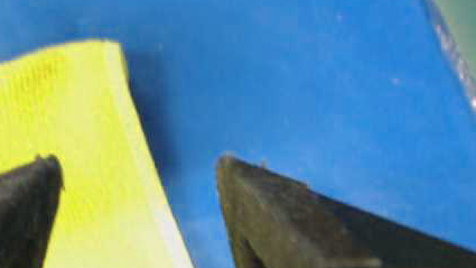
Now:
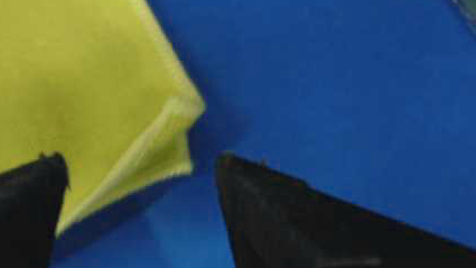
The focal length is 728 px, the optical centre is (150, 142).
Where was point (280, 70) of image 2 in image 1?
out of view
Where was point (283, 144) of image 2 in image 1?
out of view
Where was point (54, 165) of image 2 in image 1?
on the gripper
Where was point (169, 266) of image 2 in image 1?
out of view
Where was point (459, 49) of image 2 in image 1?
out of view
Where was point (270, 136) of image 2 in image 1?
out of view
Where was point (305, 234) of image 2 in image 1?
on the gripper
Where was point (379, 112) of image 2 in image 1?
out of view
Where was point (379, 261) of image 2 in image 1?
on the gripper
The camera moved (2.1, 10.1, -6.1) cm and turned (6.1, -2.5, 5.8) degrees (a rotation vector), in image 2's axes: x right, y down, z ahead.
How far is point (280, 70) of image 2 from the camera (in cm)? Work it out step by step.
In image 1: out of view, so can't triangulate
Depth by eye ≈ 30.9 cm
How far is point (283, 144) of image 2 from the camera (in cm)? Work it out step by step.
In image 1: out of view, so can't triangulate
Depth by eye ≈ 29.8 cm
